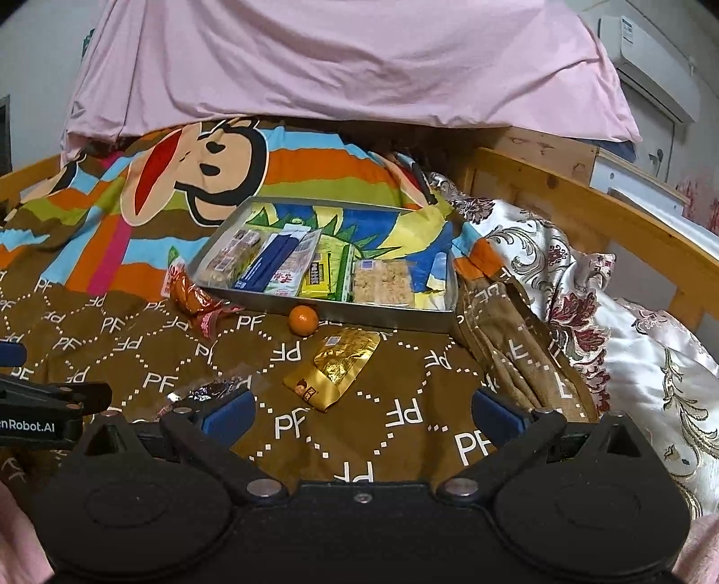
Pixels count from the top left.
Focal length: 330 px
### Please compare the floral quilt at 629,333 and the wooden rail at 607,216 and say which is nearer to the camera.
floral quilt

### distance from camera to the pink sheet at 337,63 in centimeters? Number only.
59

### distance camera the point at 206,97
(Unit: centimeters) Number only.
63

